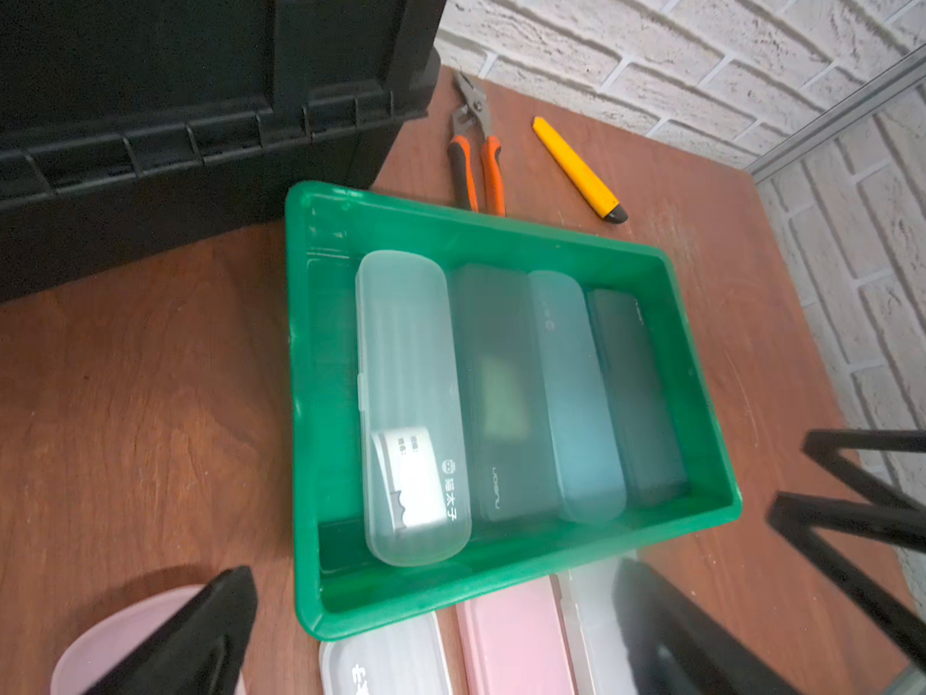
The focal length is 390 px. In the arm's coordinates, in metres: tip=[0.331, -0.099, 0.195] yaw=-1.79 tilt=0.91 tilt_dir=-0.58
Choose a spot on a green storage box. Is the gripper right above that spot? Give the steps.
Green storage box: pixel (356, 595)
Going straight down, the gripper lands at: (323, 540)
Error right in the image ≈ 0.013 m
Error up in the image ≈ -0.025 m
Image right, in the arm's axes = (cos(yaw), sin(yaw)) = (cos(-1.79), sin(-1.79)) = (-0.217, -0.976)
Image up, in the arm's axes = (-sin(yaw), cos(yaw)) = (0.976, -0.217)
Move = error right * image right + error up * image up = 0.013 * (-0.217, -0.976) + (-0.025) * (0.976, -0.217) = (-0.027, -0.007) m
Goal = tip + move = (0.331, -0.099) + (-0.027, -0.007) = (0.304, -0.106) m
Length of the move = sqrt((-0.027)^2 + (-0.007)^2) = 0.028 m
Lined up (within 0.02 m)? 0.028 >= 0.02, so no
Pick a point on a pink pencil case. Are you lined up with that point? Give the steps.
Pink pencil case: pixel (510, 626)
Going straight down, the gripper lands at: (323, 540)
Error right in the image ≈ 0.133 m
Error up in the image ≈ -0.056 m
Image right, in the arm's axes = (cos(yaw), sin(yaw)) = (cos(-1.79), sin(-1.79)) = (-0.217, -0.976)
Image up, in the arm's axes = (-sin(yaw), cos(yaw)) = (0.976, -0.217)
Move = error right * image right + error up * image up = 0.133 * (-0.217, -0.976) + (-0.056) * (0.976, -0.217) = (-0.084, -0.118) m
Goal = tip + move = (0.331, -0.099) + (-0.084, -0.118) = (0.247, -0.217) m
Length of the move = sqrt((-0.084)^2 + (-0.118)^2) = 0.145 m
Lined up (within 0.02 m)? 0.145 >= 0.02, so no
